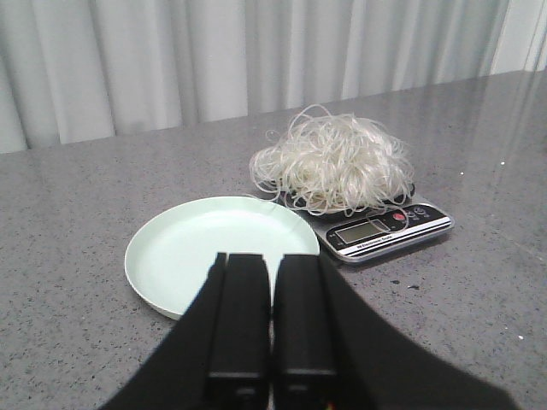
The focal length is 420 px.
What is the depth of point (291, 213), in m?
0.454
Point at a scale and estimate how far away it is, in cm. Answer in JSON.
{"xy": [357, 238], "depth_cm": 41.8}
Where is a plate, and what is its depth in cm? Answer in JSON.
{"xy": [172, 252], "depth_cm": 42.6}
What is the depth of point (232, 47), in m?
0.728
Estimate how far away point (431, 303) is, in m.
0.371
